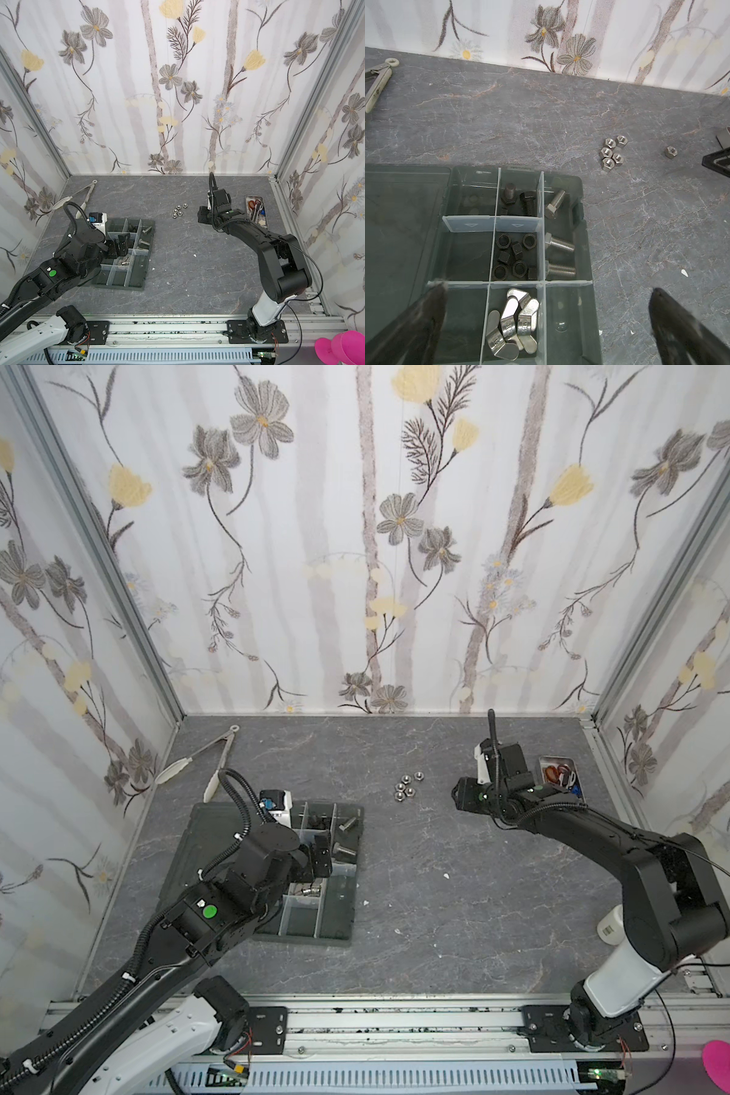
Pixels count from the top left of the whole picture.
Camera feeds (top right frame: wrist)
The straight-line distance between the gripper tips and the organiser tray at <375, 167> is 360 mm.
